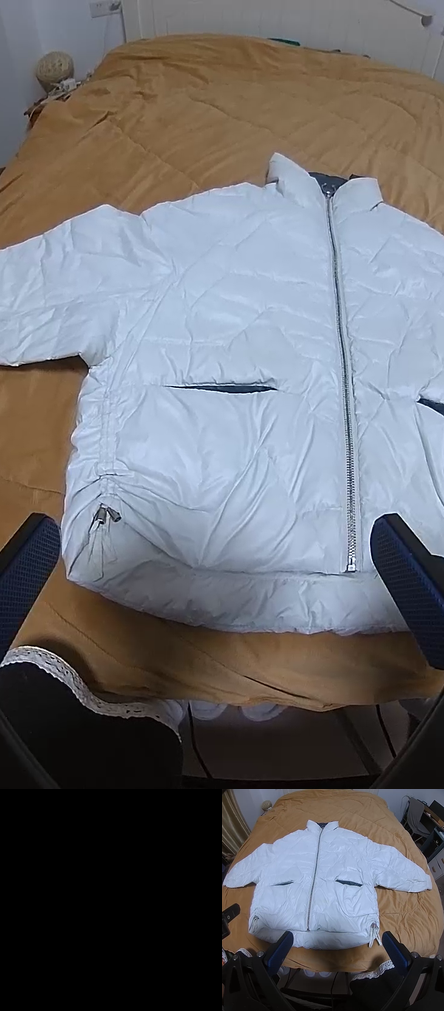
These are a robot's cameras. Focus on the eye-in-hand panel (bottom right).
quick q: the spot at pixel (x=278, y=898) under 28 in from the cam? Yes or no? yes
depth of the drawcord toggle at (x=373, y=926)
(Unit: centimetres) 34.7
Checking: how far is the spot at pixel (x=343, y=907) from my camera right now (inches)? 15.4
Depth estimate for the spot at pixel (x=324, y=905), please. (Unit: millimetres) 393
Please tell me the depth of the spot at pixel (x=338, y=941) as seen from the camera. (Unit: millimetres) 327
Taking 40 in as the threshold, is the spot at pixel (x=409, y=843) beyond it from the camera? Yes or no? no
